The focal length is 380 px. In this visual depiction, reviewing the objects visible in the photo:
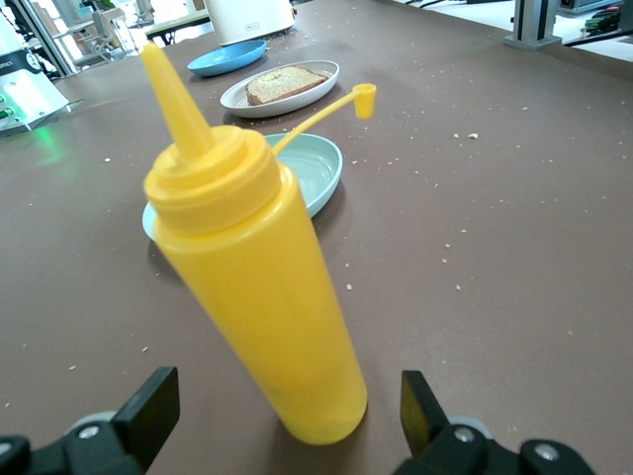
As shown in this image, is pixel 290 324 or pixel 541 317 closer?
pixel 290 324

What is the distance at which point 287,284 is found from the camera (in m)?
0.121

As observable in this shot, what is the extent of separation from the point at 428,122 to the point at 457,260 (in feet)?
0.768

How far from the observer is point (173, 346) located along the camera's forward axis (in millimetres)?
260

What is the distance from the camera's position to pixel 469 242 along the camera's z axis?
0.271 metres

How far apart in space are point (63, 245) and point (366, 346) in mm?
363

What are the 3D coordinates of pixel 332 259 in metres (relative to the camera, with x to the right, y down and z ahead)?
(0.011, 0.016, 0.291)

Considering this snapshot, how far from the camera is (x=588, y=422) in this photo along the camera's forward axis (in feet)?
0.551

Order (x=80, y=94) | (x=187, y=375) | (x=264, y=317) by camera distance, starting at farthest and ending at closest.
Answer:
(x=80, y=94), (x=187, y=375), (x=264, y=317)

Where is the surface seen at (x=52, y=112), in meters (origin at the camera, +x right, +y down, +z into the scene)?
(-0.668, -0.318, 0.951)

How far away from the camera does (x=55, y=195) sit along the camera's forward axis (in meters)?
0.534

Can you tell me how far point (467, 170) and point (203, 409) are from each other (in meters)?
0.283

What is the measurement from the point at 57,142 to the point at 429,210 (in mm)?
775

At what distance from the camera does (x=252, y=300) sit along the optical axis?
118 millimetres

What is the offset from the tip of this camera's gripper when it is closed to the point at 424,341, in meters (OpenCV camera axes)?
(0.071, -0.001, 0.054)

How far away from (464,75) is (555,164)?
0.264 metres

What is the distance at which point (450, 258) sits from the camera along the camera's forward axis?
0.863 feet

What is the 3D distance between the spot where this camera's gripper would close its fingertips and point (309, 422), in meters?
0.024

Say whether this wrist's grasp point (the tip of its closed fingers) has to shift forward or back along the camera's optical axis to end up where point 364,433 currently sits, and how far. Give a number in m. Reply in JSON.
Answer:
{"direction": "forward", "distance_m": 0.022}

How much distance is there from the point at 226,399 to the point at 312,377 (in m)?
0.092

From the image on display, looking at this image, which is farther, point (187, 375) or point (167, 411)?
point (187, 375)

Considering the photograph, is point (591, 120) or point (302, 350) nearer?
point (302, 350)

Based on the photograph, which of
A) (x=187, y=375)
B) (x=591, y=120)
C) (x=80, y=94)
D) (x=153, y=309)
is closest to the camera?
(x=187, y=375)

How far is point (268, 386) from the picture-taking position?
0.155 metres

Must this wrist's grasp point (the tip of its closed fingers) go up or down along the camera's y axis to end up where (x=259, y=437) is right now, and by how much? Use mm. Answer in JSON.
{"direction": "down", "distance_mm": 43}

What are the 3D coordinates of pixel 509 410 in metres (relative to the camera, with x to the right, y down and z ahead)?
(0.090, 0.081, 0.179)

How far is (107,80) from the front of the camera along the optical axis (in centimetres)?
119.5
